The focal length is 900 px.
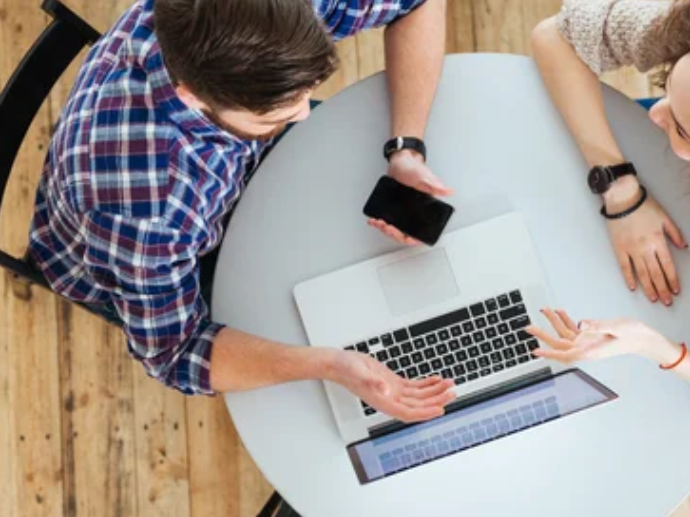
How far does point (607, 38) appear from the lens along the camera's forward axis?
57.9 inches

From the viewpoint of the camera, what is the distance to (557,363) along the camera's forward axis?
1380mm

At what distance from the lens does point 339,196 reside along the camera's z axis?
1.47 metres

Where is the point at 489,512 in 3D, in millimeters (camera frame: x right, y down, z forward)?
(225, 395, 1377)

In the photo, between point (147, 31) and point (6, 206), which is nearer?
point (147, 31)

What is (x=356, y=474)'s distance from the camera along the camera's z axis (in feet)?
4.57

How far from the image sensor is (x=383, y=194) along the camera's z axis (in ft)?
4.51

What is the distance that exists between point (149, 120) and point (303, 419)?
508 mm

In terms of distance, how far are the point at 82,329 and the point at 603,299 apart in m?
1.31

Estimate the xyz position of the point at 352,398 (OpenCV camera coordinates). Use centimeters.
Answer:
(1, 22, 139)

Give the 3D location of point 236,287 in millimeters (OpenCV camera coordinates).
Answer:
(-174, 48, 1454)

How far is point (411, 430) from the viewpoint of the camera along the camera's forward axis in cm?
138

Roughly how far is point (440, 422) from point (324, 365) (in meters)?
0.20

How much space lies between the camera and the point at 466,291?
141cm

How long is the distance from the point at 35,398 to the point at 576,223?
140 cm

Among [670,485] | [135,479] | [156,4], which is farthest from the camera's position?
[135,479]

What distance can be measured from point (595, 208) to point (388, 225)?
1.13ft

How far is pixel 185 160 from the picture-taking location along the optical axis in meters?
1.32

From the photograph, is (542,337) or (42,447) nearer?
(542,337)

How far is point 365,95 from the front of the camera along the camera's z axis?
1.51 m

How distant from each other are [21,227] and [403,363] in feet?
4.12

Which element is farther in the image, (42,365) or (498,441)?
(42,365)

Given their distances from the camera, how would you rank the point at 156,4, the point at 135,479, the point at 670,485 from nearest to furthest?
1. the point at 156,4
2. the point at 670,485
3. the point at 135,479
